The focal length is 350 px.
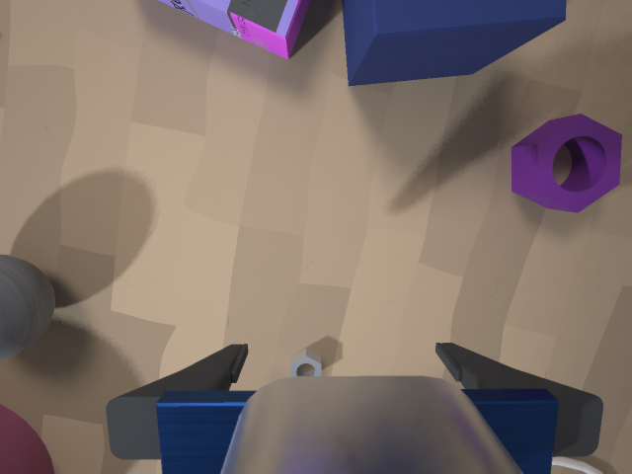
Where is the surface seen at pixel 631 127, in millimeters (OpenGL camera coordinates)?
(160, 55, -176)

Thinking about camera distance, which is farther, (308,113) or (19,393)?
(19,393)

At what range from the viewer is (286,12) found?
0.449ft

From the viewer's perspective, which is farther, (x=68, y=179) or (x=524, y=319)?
(x=524, y=319)

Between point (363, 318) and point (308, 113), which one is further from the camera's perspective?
point (363, 318)

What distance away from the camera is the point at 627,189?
181mm

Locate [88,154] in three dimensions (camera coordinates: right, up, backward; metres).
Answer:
(-0.110, 0.040, -0.168)

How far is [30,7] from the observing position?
0.155m

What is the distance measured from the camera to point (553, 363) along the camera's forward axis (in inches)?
7.79

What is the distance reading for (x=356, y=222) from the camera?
0.179m

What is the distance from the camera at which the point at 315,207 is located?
0.177m

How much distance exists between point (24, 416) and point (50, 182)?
131 mm

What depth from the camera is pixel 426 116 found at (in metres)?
0.171

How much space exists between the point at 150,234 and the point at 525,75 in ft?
0.660

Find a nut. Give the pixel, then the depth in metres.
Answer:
(305,357), 0.182 metres

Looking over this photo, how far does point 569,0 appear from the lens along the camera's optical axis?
16.4cm

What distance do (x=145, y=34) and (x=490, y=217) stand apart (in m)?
0.189

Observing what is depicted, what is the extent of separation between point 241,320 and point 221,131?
0.319 feet
